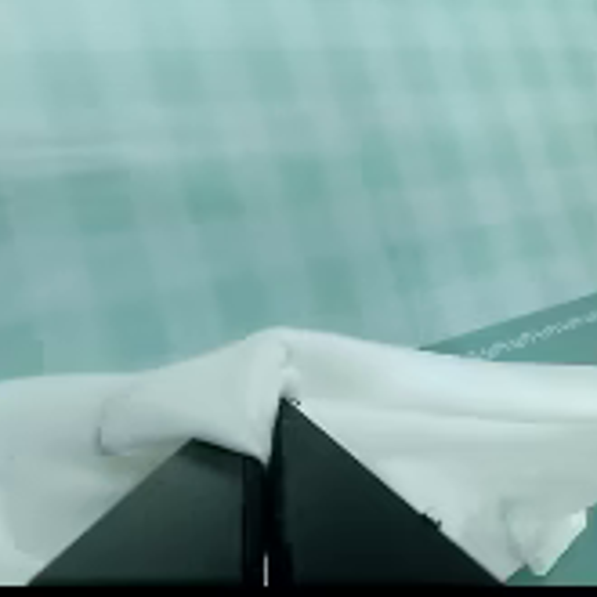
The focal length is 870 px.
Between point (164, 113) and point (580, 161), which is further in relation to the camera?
point (580, 161)

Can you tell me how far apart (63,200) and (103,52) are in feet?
0.350

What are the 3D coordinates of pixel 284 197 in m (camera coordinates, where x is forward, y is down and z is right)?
(0.591, -0.069, -0.010)

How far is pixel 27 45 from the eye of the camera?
0.506 metres

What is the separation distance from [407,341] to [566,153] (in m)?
0.294

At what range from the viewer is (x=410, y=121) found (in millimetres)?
689

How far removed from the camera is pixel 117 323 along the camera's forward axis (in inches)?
19.38

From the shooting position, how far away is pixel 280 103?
0.613 meters

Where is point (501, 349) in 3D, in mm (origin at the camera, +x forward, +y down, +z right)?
(678, 39, 157)

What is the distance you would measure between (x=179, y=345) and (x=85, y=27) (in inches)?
8.12

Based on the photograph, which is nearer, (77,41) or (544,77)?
(77,41)

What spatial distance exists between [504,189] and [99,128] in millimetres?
362

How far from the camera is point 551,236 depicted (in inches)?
29.68

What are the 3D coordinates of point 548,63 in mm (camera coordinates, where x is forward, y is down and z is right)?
(820, -221, 234)

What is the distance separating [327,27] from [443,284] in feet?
0.703

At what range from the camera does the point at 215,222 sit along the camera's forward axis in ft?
1.812

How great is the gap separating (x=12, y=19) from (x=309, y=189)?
0.221m

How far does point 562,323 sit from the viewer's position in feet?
2.398

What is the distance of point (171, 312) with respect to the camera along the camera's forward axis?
51.5 centimetres

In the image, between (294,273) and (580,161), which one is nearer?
(294,273)

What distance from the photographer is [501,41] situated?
78.7 centimetres
